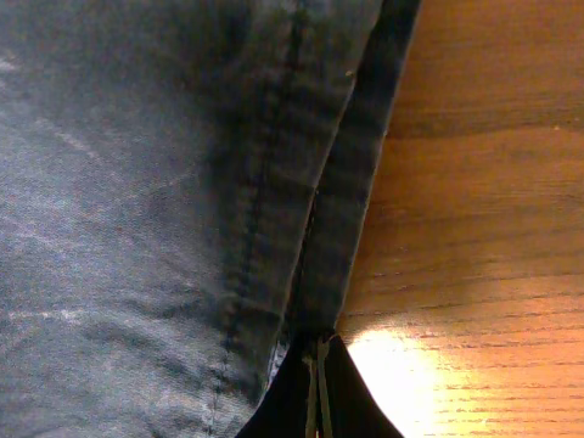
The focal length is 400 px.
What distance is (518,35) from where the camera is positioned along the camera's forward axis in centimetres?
6.8

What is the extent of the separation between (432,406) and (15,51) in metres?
0.123

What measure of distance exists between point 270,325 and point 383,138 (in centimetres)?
5.1

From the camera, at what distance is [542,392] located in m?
0.093

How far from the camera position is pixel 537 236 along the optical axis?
80 mm

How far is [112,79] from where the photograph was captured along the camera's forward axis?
8.0 centimetres

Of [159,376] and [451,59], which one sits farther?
[159,376]

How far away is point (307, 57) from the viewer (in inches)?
2.89

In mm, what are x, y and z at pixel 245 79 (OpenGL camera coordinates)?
(-9, 27, -77)

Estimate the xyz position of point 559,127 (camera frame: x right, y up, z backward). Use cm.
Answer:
(5.1, 1.7, -7.2)

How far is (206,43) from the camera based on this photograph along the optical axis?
0.075 m

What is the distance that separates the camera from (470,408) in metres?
0.097

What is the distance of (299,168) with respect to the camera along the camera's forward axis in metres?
0.081

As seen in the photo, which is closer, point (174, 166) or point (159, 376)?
point (174, 166)

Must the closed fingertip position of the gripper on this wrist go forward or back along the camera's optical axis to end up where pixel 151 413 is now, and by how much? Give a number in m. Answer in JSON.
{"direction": "forward", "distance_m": 0.019}

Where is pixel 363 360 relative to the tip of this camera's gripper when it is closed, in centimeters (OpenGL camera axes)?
(1.3, -0.1, -0.2)

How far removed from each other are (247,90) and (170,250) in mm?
41

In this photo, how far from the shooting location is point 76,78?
8.1cm

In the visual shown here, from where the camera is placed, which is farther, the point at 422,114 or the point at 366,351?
the point at 366,351

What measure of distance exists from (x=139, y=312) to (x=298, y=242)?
0.046 metres

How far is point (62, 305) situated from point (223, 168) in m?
0.059

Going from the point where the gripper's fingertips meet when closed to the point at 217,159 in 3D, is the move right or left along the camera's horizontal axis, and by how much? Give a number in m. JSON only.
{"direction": "left", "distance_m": 0.021}

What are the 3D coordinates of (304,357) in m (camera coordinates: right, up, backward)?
(0.003, -0.027, -0.078)

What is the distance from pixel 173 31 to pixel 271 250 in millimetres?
48

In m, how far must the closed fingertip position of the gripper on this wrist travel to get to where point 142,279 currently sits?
0.046
